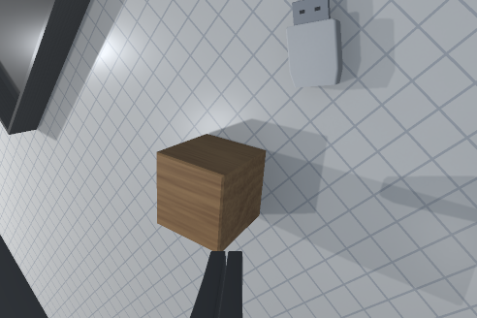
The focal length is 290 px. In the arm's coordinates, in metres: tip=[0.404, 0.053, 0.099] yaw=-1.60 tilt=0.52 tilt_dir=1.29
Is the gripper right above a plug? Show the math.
Plug: at (314, 44)
Spot straight below the gripper: (286, 196)
Offset right in the picture ≈ 0.013 m
Offset up in the picture ≈ 0.070 m
Picture right, in the arm's axes = (cos(yaw), sin(yaw)) = (cos(-1.60), sin(-1.60)) = (-0.029, -1.000)
Picture up, in the arm's axes = (-sin(yaw), cos(yaw)) = (1.000, -0.029)
Move = offset right * picture right + offset up * picture up = 0.013 * (-0.029, -1.000) + 0.070 * (1.000, -0.029) = (0.070, -0.015) m
Target = tip + move = (0.404, 0.053) + (0.070, -0.015) = (0.474, 0.038) m
Length of the move = sqrt(0.070^2 + (-0.015)^2) = 0.072 m
Lined up (within 0.02 m)? 0.072 >= 0.02, so no
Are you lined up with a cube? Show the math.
Cube: at (209, 189)
Spot straight below the gripper: (286, 196)
Offset right in the picture ≈ -0.018 m
Offset up in the picture ≈ 0.015 m
Picture right, in the arm's axes = (cos(yaw), sin(yaw)) = (cos(-1.60), sin(-1.60)) = (-0.029, -1.000)
Picture up, in the arm's axes = (-sin(yaw), cos(yaw)) = (1.000, -0.029)
Move = offset right * picture right + offset up * picture up = -0.018 * (-0.029, -1.000) + 0.015 * (1.000, -0.029) = (0.016, 0.018) m
Target = tip + move = (0.404, 0.053) + (0.016, 0.018) = (0.420, 0.071) m
Length of the move = sqrt(0.016^2 + 0.018^2) = 0.024 m
Lined up (within 0.02 m)? 0.024 >= 0.02, so no
